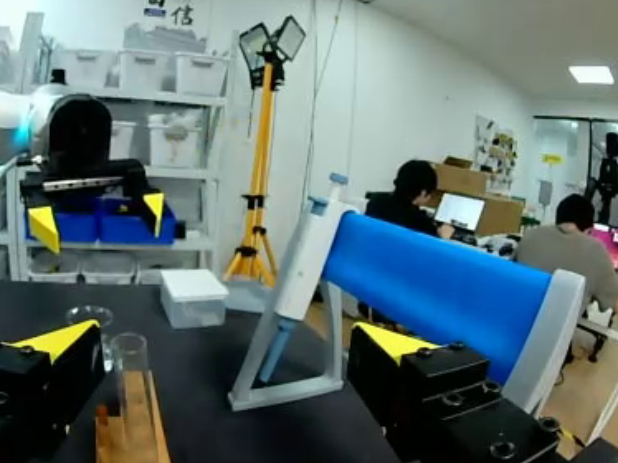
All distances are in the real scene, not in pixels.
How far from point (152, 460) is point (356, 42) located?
3.224m

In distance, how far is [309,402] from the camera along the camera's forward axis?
0.441 meters

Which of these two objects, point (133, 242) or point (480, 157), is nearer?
point (133, 242)

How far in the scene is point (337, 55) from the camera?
8.917 feet

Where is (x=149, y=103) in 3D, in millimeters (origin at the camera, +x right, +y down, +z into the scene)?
(-1000, -827, 1962)

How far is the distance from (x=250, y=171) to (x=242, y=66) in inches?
30.62

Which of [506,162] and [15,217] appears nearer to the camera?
[15,217]

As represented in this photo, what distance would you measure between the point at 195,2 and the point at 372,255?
2560 millimetres

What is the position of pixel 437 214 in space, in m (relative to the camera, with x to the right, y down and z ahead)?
(0.860, -0.100, 2.218)

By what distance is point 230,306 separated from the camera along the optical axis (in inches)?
24.90

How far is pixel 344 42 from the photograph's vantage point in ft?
8.940

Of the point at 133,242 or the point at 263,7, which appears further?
the point at 263,7

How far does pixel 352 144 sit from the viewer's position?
2963 mm

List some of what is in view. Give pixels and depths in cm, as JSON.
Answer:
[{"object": "tube", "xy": [126, 372], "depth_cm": 16.6}]

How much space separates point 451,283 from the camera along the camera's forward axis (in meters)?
0.227

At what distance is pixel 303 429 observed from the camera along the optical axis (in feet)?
1.269

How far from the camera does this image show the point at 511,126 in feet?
14.437

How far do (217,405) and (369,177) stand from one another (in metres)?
2.890
